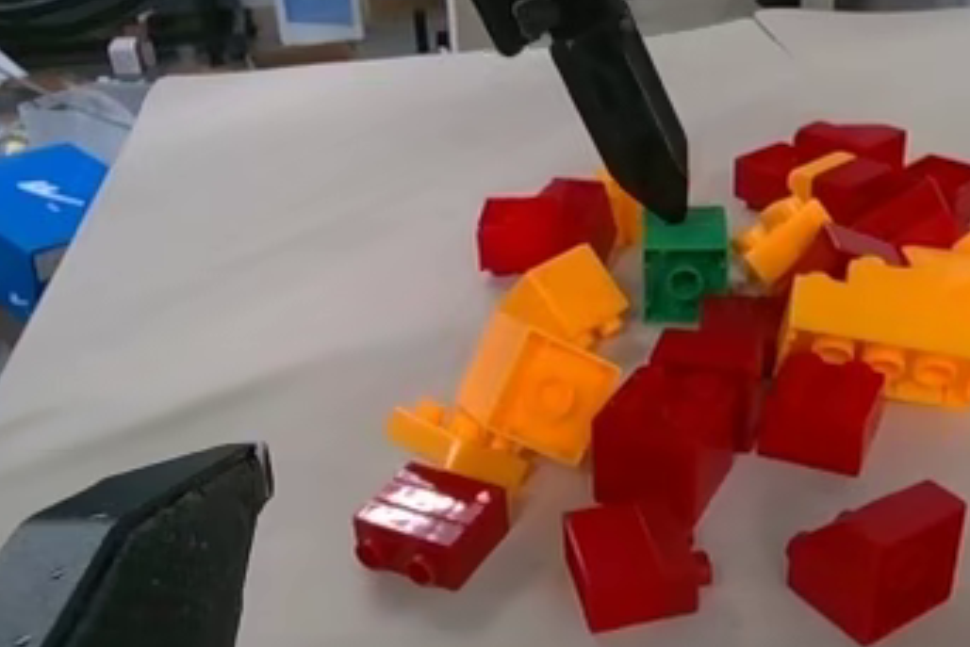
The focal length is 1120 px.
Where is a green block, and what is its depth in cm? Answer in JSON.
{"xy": [685, 252], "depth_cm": 38.3}
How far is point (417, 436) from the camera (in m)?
0.305
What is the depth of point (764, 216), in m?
0.383
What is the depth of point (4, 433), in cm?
35.6
